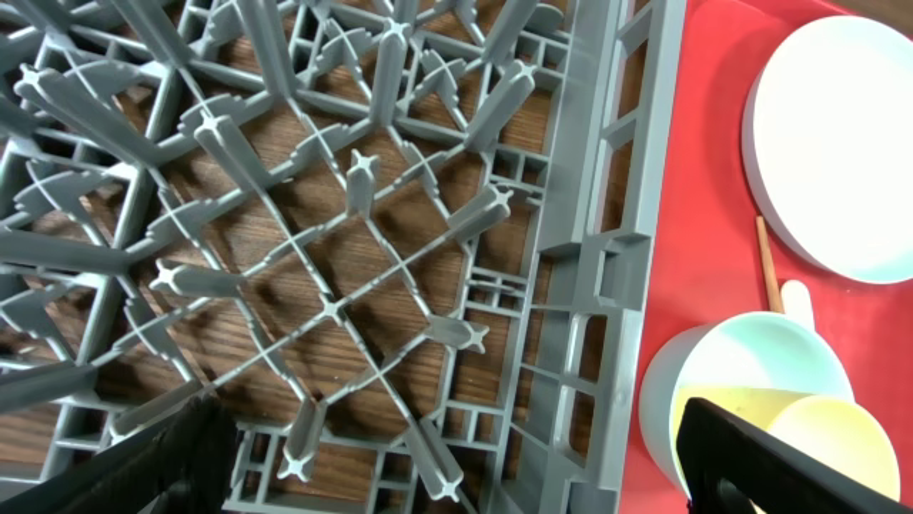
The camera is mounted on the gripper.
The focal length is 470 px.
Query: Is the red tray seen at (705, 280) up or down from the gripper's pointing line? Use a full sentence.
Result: In the end effector's frame, pointing straight at the red tray seen at (705, 280) requires the gripper to move down.
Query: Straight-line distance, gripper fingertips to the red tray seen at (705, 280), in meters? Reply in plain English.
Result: Straight-line range from the fingertips to the red tray seen at (705, 280): 0.26 m.
